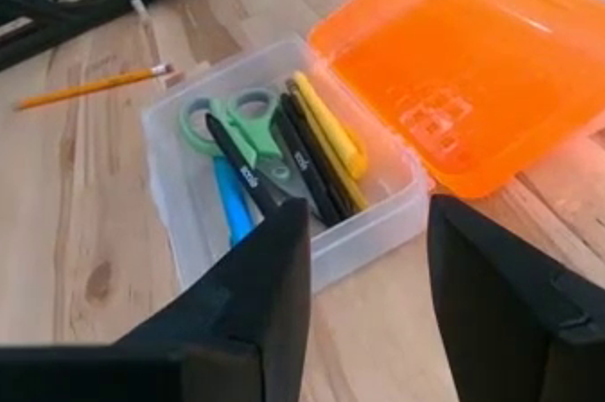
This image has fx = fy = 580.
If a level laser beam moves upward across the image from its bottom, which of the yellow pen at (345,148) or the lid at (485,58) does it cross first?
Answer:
The yellow pen
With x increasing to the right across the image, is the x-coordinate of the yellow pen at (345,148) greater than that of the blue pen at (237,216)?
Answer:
Yes
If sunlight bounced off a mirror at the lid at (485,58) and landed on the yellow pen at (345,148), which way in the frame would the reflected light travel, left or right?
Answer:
Left
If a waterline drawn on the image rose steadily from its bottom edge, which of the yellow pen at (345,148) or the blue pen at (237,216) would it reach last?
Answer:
The yellow pen
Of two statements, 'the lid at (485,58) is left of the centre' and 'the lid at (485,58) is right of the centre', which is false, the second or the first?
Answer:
The first
